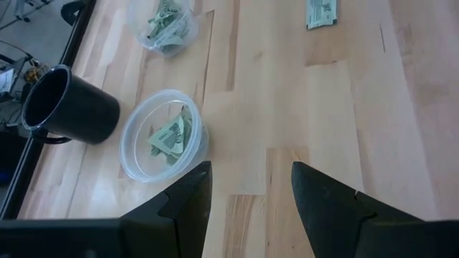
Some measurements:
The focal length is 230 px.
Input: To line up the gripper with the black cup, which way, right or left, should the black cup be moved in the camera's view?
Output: right
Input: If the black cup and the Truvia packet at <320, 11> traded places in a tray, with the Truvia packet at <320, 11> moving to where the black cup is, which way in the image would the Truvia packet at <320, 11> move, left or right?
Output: left
